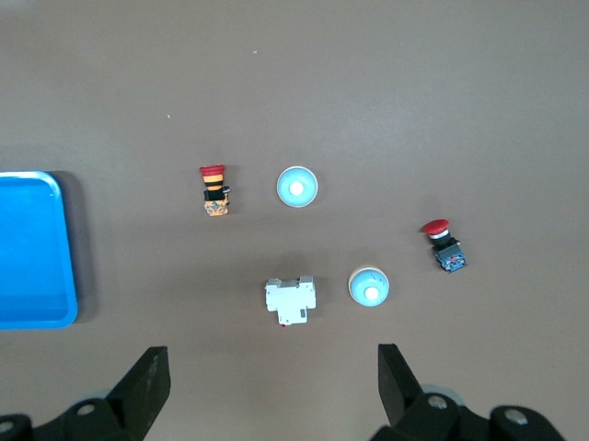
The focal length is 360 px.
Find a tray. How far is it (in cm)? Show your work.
Position in the image: (38, 291)
Opposite edges: (38, 172), (38, 328)
Span in the image = 328 - 172 = 156 px
Actual span ≈ 26.4 cm
Distance = focal length × actual span / span in the image = 360 × 26.4 / 156 = 60.9 cm
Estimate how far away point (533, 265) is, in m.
0.56
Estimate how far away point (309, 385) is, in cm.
61.9
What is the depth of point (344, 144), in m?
0.55
